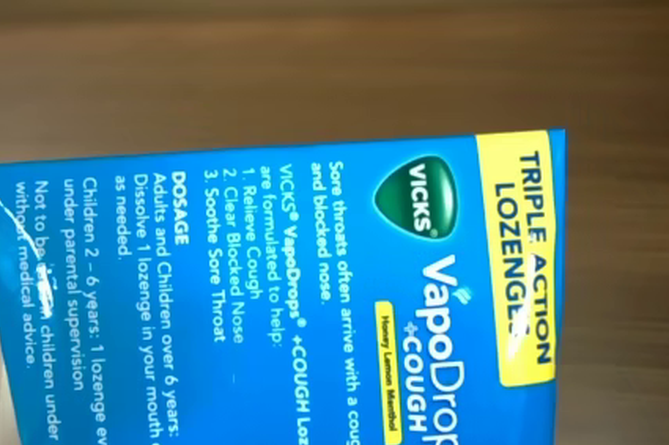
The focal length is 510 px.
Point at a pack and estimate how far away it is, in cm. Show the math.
Pixel: (279, 305)
Endpoints: (3, 355), (555, 347)
Size in the image = √((555 - 3)² + (355 - 347)²) = 552 px
Real size ≈ 7.7 cm
Distance from the camera = focal length × real size / size in the image = 510 × 7.7 / 552 = 7.1 cm
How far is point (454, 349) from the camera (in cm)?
7.1
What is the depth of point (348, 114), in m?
0.35
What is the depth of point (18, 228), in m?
0.07
